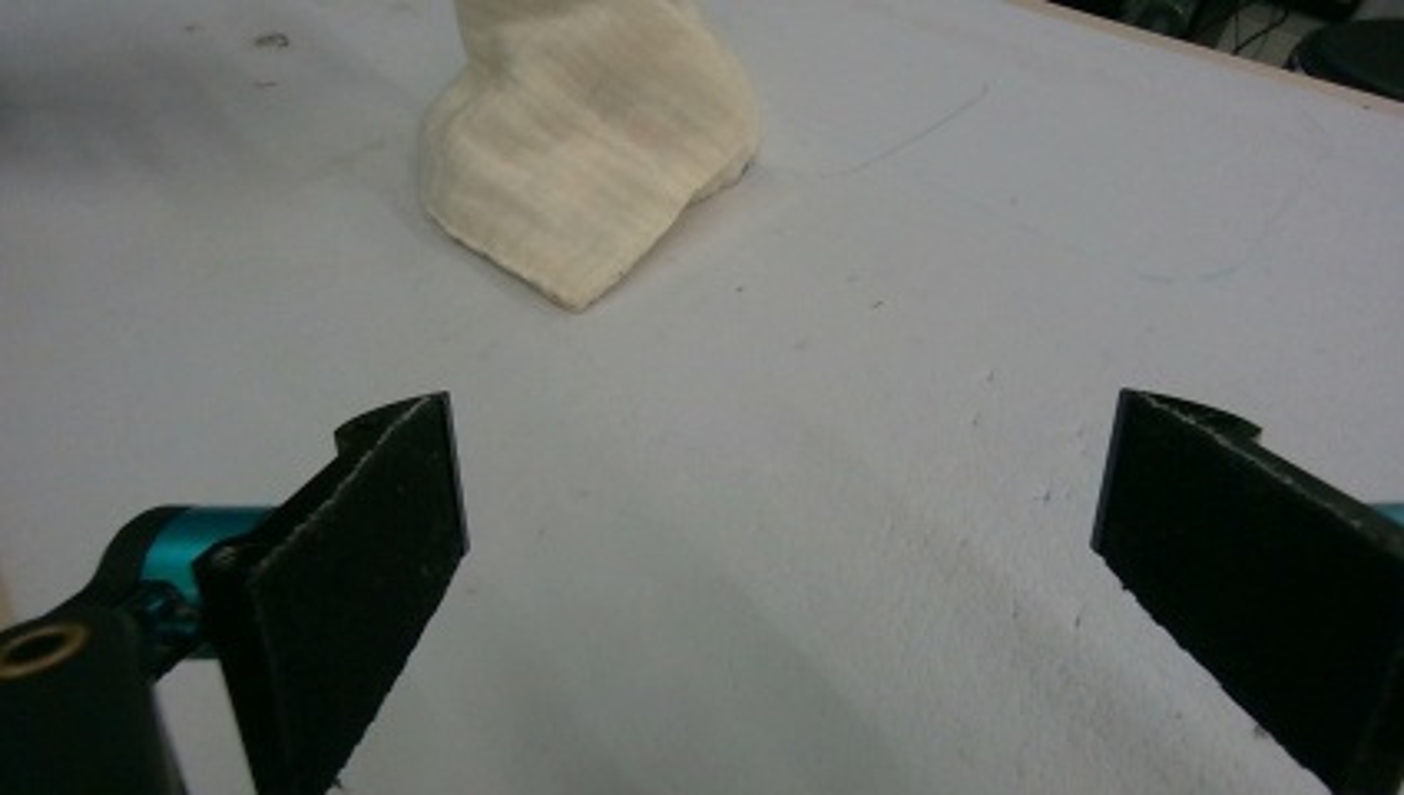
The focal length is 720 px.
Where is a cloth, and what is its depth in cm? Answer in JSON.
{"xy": [581, 140], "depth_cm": 25.1}
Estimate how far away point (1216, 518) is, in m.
0.078
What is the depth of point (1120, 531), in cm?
9.3
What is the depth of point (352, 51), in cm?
36.5
